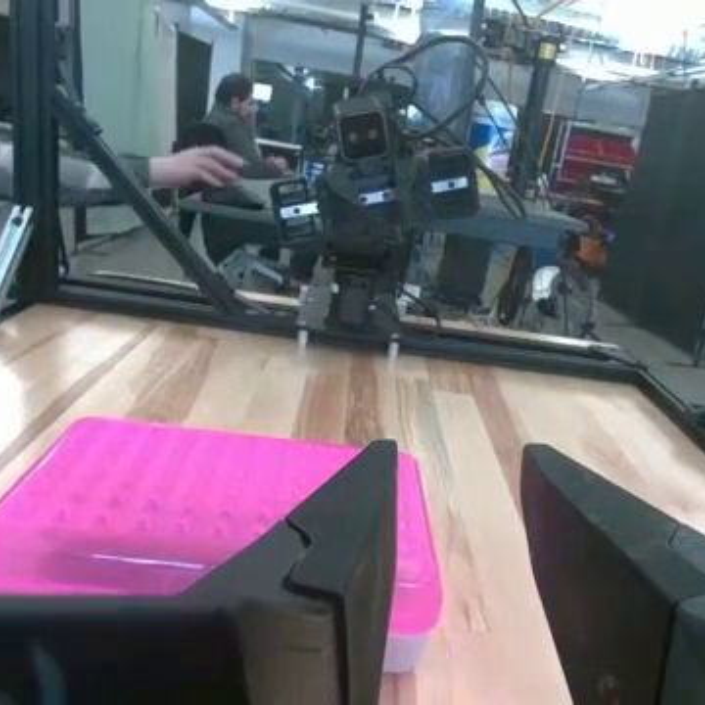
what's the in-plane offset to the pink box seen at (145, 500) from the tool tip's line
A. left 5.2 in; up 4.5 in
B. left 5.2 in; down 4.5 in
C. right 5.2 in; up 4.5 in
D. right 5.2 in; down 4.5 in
B
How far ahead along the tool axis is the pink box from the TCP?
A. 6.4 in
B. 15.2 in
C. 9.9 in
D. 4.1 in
A
